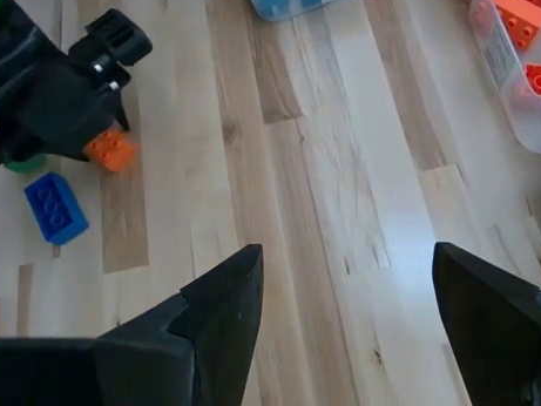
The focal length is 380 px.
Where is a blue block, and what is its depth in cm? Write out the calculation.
Location: (61, 220)
Opposite edges: (41, 179), (70, 239)
Span in the image = √((70 − 41)² + (239 − 179)²) = 67 px
Actual span ≈ 6.7 cm
Distance from the camera = focal length × actual span ÷ span in the image = 380 × 6.7 ÷ 67 = 38.0 cm
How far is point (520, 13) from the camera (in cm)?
34.9
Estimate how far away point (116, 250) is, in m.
0.36
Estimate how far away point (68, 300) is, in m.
0.35
